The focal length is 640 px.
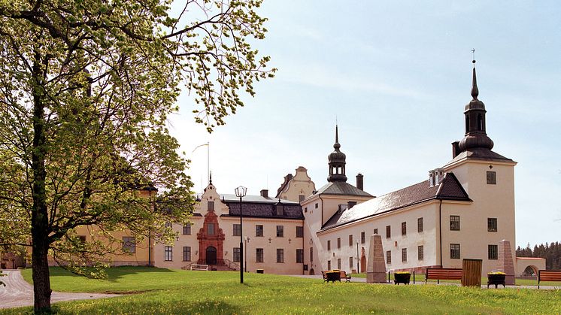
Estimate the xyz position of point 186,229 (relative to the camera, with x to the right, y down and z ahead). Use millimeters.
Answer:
(-10311, 7887, 70188)

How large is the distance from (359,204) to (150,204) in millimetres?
48796

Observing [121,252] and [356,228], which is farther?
[356,228]

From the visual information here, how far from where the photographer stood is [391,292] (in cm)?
2161

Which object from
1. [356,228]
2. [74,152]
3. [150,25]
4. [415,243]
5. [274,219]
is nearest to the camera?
[150,25]

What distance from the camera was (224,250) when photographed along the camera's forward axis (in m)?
70.9

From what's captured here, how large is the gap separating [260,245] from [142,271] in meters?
27.2

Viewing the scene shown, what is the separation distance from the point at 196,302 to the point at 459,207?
109ft

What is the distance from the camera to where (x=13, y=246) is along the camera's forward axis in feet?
57.0

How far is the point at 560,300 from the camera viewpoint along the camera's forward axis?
2027 centimetres

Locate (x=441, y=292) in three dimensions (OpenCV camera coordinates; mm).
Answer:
(5362, 4495, 21453)

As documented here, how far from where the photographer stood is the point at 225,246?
71.1 metres

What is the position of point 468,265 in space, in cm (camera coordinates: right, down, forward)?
(734, 424, 2512)

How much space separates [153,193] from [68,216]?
3.86 m

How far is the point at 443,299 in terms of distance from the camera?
19.4m

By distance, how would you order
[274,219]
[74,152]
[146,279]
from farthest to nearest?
[274,219], [146,279], [74,152]

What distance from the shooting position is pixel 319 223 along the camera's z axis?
2788 inches

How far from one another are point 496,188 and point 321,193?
83.1 feet

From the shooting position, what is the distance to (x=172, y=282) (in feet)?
109

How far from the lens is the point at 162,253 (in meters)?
68.7

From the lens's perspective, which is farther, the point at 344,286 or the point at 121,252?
the point at 344,286

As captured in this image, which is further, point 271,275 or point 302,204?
point 302,204

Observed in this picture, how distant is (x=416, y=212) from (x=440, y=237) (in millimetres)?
3817
